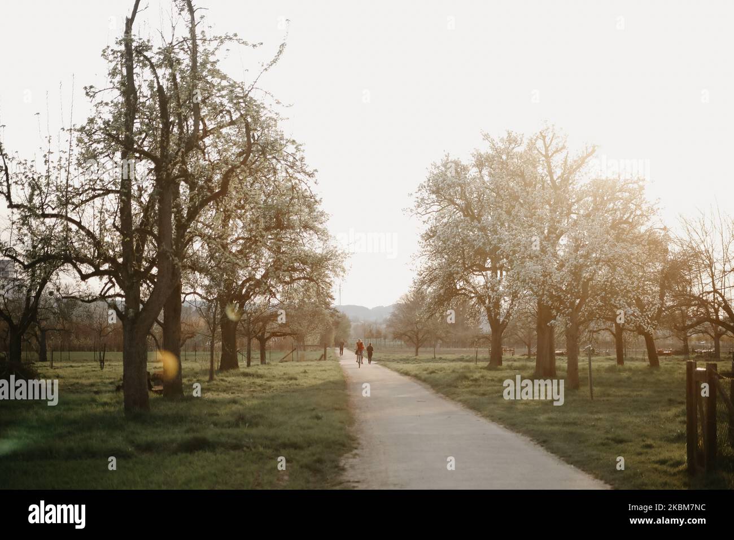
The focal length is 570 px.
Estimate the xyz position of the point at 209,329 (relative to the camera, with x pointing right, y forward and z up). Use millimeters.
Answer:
(-7272, 26516, -2755)

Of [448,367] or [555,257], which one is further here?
[448,367]

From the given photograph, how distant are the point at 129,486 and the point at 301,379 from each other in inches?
795

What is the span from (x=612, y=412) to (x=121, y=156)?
1524cm

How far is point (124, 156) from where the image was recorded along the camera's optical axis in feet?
50.0

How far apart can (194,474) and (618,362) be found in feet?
127

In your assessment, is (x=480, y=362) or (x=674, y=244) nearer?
(x=674, y=244)

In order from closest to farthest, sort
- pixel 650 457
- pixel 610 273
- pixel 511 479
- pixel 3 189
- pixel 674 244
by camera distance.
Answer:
1. pixel 511 479
2. pixel 650 457
3. pixel 3 189
4. pixel 610 273
5. pixel 674 244

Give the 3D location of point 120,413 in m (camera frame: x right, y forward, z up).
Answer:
(-6.50, 15.13, -3.78)

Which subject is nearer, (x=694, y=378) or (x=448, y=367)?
(x=694, y=378)

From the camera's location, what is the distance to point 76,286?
2016cm

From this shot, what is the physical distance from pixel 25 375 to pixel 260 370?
1279cm

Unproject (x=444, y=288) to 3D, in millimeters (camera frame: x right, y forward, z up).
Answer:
(4301, 32000, -1024)

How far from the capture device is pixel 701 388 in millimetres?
9258

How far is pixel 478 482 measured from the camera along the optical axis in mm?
8258

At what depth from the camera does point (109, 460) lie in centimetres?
953

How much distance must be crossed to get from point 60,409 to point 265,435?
7665 millimetres

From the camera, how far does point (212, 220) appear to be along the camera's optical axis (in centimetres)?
1766

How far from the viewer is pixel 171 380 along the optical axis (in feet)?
62.9

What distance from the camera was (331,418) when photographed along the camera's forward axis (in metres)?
14.7

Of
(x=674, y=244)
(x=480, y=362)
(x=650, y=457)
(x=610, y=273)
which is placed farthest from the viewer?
(x=480, y=362)

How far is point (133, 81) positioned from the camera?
15.1 meters

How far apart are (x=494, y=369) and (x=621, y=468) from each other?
81.2ft
